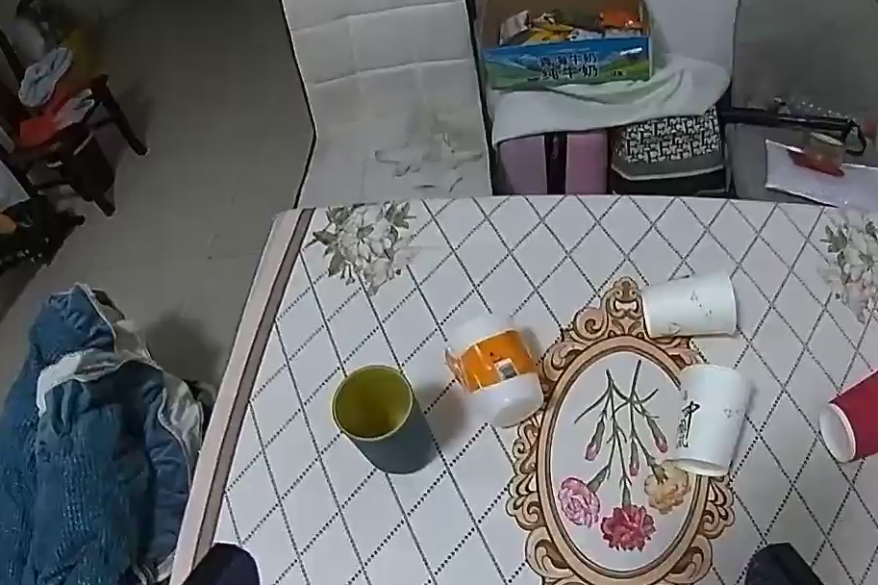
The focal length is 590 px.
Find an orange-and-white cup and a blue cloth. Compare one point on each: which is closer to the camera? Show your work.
Orange-and-white cup: pixel (489, 357), depth ≈ 52.7 cm
Blue cloth: pixel (62, 518), depth ≈ 78.2 cm
Comparison: 52.7 < 78.2
Closer: orange-and-white cup
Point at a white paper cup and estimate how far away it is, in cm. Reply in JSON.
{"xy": [714, 392], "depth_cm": 49.8}
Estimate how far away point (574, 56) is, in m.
1.015
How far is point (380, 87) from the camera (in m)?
1.175
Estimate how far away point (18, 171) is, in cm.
165.2
